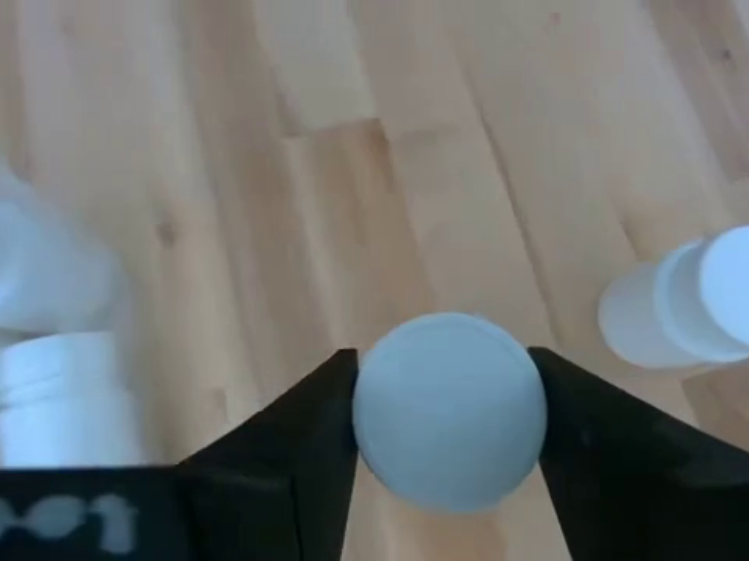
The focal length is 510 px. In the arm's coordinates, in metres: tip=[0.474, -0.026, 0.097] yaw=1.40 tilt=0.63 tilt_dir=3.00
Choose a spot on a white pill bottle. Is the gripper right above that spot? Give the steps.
White pill bottle: pixel (450, 409)
Where the gripper would land: (449, 373)
Gap right in the image ≈ -0.002 m
Gap up in the image ≈ -0.008 m
Image right, in the arm's axes = (cos(yaw), sin(yaw)) = (cos(1.40), sin(1.40)) = (0.170, 0.985)
Image up, in the arm's axes = (-sin(yaw), cos(yaw)) = (-0.985, 0.170)
Move = gap right × image right + gap up × image up = -0.002 × (0.170, 0.985) + (-0.008) × (-0.985, 0.170) = (0.008, -0.003) m
Target = tip + move = (0.474, -0.026) + (0.008, -0.003) = (0.482, -0.029) m
Length of the move = √(0.008² + (-0.003)²) = 0.009 m
Lined up (within 0.02 m)? 0.009 < 0.02, so yes
